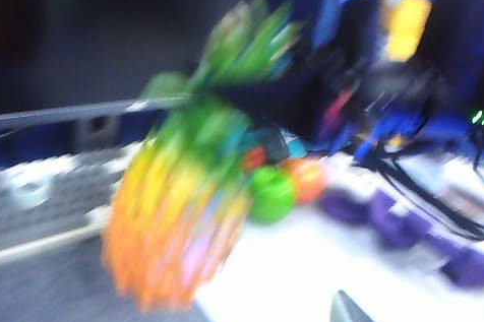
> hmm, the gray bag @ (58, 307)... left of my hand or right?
My answer: left.
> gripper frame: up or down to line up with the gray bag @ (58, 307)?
Shift down.
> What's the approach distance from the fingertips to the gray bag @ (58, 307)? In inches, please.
About 9.9 in, forward only.
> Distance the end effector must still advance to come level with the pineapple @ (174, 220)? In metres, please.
Close to 0.172 m.
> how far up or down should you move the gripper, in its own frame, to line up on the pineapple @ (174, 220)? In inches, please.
Move the gripper 5.4 in down.
